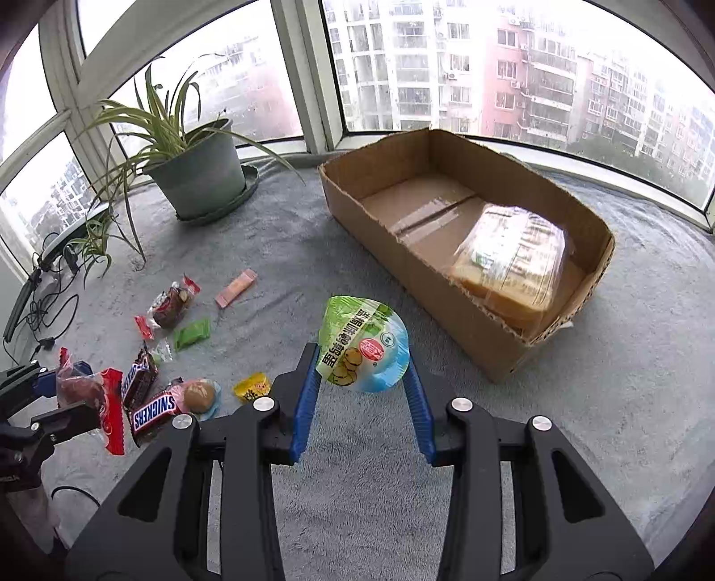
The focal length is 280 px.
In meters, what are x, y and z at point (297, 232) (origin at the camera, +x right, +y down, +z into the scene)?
(-0.068, -0.056, 0.300)

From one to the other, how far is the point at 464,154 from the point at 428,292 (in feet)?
0.665

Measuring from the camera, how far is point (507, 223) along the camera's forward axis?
0.671 feet

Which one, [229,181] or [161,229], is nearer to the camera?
[229,181]

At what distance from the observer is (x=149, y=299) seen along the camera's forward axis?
0.897ft

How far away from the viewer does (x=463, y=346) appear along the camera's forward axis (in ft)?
0.597

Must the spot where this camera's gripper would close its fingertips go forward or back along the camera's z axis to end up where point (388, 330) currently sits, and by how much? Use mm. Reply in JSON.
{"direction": "back", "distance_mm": 19}

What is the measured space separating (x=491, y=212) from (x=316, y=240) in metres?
0.178

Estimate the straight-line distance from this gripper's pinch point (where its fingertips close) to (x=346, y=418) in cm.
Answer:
7.0

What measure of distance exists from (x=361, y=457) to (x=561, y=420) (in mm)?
145

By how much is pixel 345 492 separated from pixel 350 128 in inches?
18.66

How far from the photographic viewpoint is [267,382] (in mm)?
191

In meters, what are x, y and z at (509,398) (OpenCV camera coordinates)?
(0.105, 0.081, 0.159)

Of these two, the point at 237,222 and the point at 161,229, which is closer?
the point at 237,222

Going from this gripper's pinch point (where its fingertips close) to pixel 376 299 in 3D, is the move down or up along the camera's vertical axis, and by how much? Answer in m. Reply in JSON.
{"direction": "up", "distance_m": 0.022}

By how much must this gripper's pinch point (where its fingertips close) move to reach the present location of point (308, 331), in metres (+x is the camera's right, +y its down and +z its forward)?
(-0.042, 0.004, 0.090)

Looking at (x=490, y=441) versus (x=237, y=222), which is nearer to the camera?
(x=490, y=441)

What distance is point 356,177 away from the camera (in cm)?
29.6

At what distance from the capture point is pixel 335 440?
16.1 centimetres

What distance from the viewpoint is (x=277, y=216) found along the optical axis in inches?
12.87

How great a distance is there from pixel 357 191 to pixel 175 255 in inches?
10.20

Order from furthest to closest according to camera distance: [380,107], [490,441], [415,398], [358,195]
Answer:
[380,107], [358,195], [415,398], [490,441]

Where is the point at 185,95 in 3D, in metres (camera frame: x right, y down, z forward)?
(-0.229, -0.247, 0.246)

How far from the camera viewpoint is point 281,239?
297 millimetres

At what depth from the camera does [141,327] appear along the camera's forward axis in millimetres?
224

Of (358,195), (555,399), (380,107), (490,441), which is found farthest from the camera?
(380,107)

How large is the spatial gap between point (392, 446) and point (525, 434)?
0.110 metres
